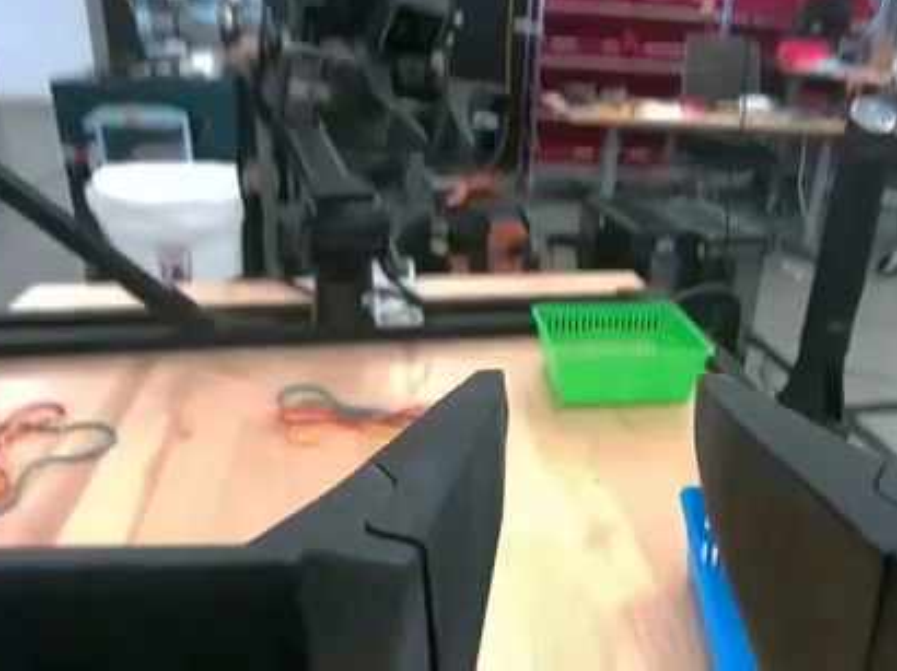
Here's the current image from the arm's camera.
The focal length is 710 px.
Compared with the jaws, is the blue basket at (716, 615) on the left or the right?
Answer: right
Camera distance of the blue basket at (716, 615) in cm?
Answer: 38 cm
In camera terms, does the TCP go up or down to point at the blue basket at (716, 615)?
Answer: down
